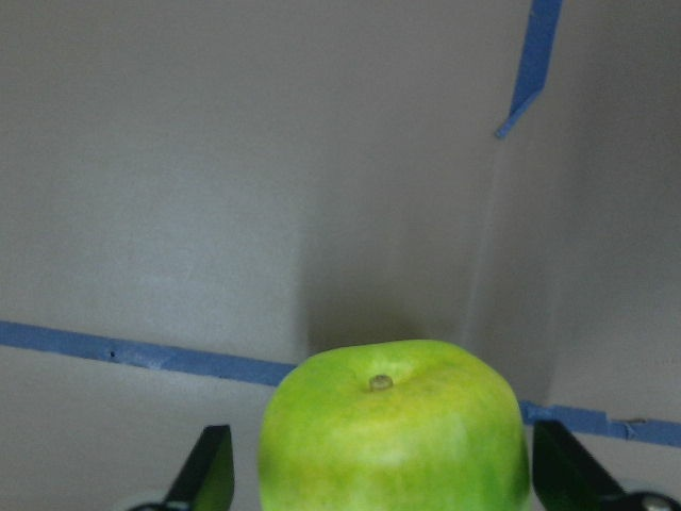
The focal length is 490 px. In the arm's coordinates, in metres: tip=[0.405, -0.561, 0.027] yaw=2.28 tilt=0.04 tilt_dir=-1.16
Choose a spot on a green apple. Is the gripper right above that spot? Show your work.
Green apple: pixel (400, 425)
Going straight down, the gripper lands at: (379, 433)
Error right in the image ≈ 0.004 m
Error up in the image ≈ 0.016 m
Image right, in the arm's axes = (cos(yaw), sin(yaw)) = (cos(2.28), sin(2.28)) = (-0.651, 0.759)
Image up, in the arm's axes = (-sin(yaw), cos(yaw)) = (-0.759, -0.651)
Move = error right × image right + error up × image up = 0.004 × (-0.651, 0.759) + 0.016 × (-0.759, -0.651) = (-0.015, -0.007) m
New position = tip + move = (0.405, -0.561) + (-0.015, -0.007) = (0.390, -0.568) m
Distance to move = √((-0.015)² + (-0.007)²) = 0.017 m
Lined up (within 0.02 m)? 0.017 < 0.02, so yes
